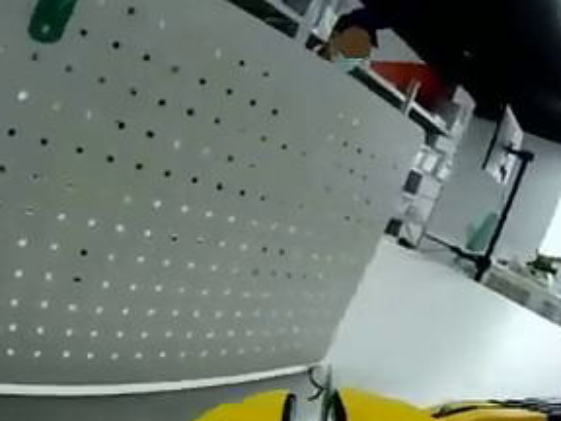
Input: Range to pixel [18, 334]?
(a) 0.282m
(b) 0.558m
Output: (a) 0.282m
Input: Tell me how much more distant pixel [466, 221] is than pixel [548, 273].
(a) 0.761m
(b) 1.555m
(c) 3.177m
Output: (b) 1.555m
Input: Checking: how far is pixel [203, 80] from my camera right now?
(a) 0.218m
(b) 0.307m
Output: (b) 0.307m
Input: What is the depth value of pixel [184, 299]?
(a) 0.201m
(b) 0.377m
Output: (b) 0.377m
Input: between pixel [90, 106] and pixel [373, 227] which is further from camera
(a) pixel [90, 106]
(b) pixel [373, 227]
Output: (b) pixel [373, 227]
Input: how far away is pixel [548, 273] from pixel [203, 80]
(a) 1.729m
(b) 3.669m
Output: (b) 3.669m
